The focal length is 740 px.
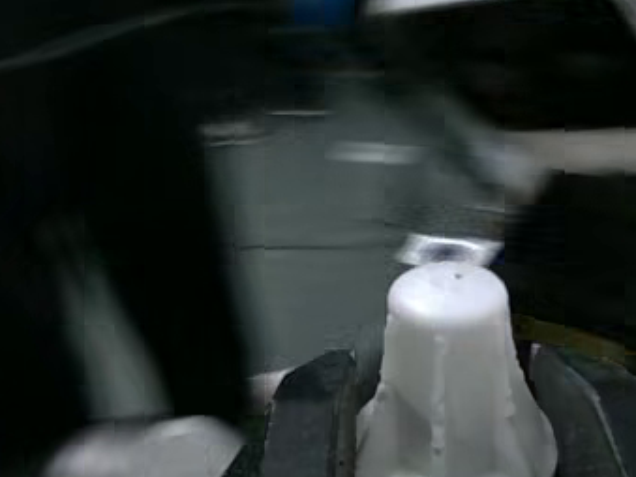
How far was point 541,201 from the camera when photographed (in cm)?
13.6

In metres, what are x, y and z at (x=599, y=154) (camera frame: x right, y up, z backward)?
(0.049, 0.014, -0.125)

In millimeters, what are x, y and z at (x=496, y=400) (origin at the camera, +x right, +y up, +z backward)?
(20, -18, -79)

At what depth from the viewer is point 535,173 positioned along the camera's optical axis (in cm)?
13.5

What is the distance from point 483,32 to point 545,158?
0.116 ft

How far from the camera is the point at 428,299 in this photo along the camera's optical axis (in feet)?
0.27

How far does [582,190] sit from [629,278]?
21 mm

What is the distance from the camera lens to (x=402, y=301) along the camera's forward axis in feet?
0.27

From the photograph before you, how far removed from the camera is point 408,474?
81 millimetres

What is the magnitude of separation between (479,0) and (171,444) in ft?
1.02

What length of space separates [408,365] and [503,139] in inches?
2.30

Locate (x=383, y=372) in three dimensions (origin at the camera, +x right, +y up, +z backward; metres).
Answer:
(0.008, -0.016, -0.086)

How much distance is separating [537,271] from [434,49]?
1.78 inches

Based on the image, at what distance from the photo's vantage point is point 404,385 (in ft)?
0.27

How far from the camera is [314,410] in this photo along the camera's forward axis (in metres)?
0.08

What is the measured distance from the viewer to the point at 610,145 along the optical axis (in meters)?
0.12

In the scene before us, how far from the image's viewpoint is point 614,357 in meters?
0.12
